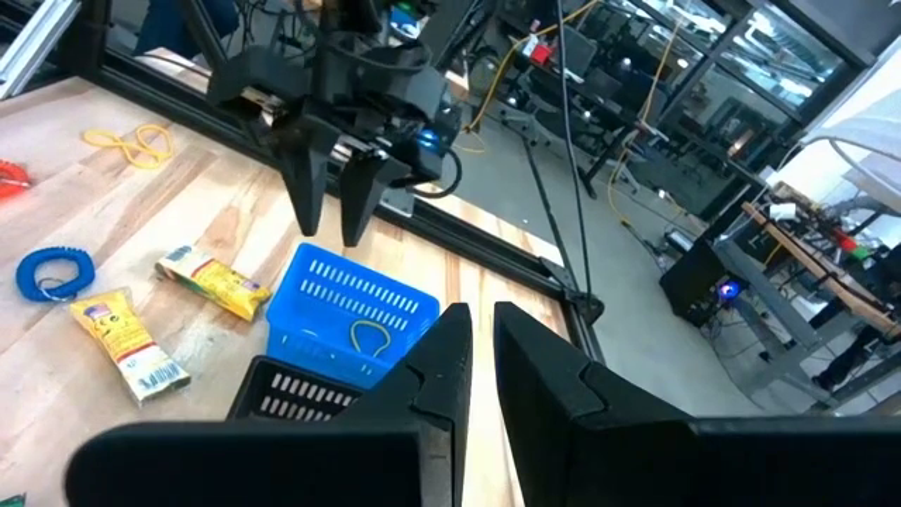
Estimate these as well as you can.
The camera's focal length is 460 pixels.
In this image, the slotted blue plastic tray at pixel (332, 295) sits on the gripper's left.
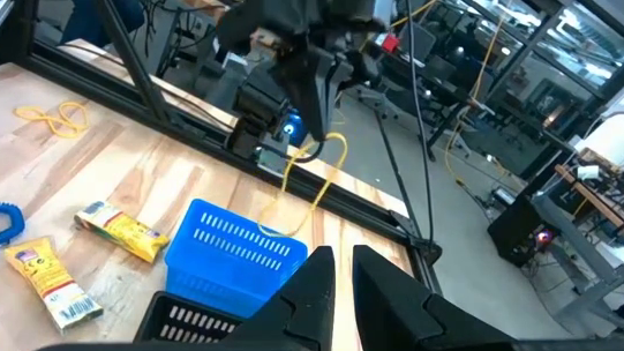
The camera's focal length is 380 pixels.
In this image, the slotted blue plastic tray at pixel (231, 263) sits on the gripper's left.
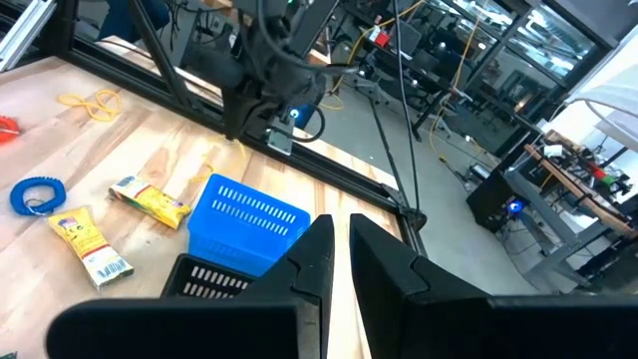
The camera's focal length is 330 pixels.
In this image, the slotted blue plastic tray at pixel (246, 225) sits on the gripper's left.
